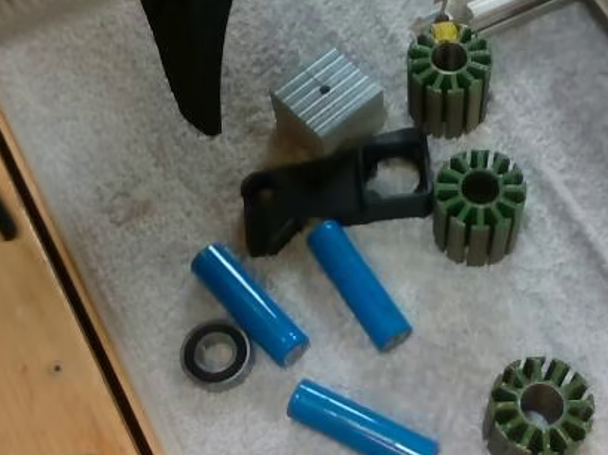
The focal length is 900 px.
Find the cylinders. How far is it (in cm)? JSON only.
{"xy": [356, 284], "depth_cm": 39.5}
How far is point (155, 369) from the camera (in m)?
0.398
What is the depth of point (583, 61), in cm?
45.5
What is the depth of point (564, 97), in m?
0.447
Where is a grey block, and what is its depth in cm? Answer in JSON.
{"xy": [327, 98], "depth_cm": 42.2}
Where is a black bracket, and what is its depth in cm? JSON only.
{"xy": [333, 188], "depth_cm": 41.5}
